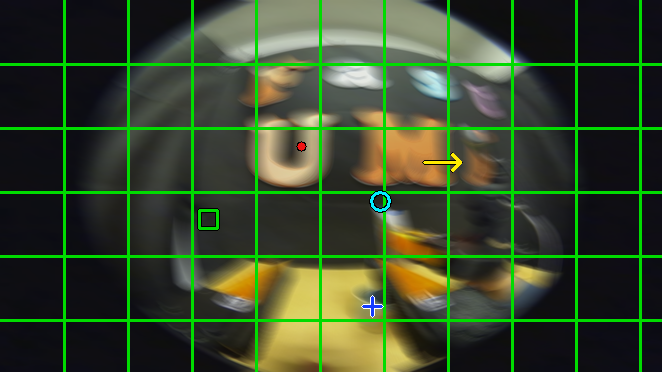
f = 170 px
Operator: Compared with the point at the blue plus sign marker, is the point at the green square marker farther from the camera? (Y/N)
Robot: Y
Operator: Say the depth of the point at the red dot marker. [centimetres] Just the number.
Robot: 64.6
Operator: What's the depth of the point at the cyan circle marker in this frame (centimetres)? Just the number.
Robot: 63.2
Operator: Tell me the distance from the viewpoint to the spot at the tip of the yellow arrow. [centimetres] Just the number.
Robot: 55.5
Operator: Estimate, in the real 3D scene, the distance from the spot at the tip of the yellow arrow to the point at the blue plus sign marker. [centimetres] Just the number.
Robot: 70.7
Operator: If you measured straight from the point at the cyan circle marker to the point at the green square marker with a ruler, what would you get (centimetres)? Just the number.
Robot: 75.5
